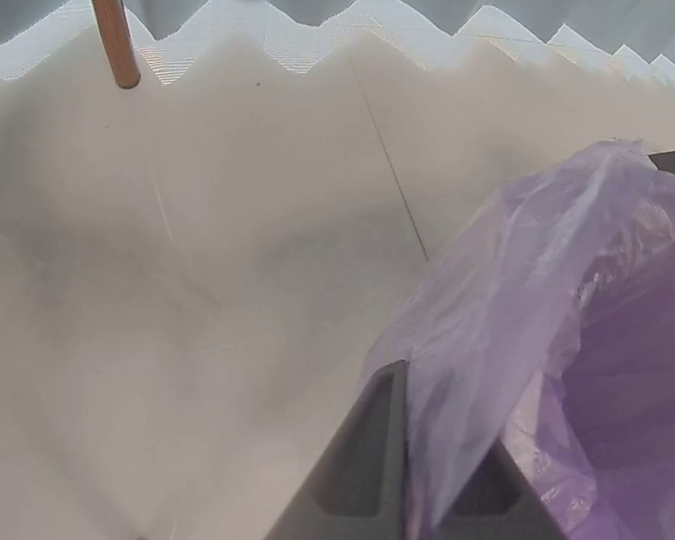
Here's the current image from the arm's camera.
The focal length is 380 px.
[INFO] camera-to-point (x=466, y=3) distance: 40.1 cm.
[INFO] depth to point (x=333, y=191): 36.7 cm.
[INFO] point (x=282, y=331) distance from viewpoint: 31.7 cm.
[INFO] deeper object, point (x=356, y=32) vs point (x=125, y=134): Point (x=356, y=32).
